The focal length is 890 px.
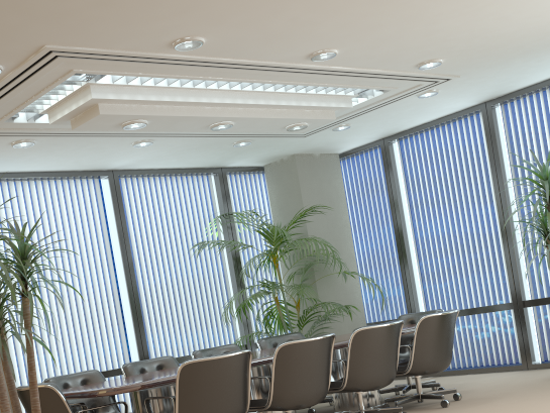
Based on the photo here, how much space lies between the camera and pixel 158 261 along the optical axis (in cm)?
1065

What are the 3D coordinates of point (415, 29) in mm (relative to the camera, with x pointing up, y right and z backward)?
(1323, 1063, -7153)

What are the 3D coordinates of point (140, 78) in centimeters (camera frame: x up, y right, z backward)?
(100, -107, -724)

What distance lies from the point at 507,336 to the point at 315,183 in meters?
3.07

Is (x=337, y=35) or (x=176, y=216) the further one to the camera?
(x=176, y=216)

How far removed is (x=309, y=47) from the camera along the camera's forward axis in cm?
710

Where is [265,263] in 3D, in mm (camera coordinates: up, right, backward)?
(-743, -120, -11765)

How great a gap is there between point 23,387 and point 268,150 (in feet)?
17.1

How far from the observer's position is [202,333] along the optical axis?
10.9 metres

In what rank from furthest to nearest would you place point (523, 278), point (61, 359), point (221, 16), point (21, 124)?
point (523, 278) → point (61, 359) → point (21, 124) → point (221, 16)

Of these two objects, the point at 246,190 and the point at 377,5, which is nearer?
the point at 377,5

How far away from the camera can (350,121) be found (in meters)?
10.1

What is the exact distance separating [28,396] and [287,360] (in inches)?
77.3

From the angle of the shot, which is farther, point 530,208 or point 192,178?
point 192,178

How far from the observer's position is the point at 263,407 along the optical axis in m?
6.84

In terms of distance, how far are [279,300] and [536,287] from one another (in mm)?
2990

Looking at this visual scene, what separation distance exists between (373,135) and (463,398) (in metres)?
3.91

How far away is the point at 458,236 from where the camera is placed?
10775 millimetres

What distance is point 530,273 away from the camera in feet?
33.0

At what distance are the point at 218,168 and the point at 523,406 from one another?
5.45 meters

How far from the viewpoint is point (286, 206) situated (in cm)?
1159

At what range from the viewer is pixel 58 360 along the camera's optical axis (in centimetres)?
951

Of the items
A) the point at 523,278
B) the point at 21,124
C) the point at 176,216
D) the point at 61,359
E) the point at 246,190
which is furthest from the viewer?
the point at 246,190
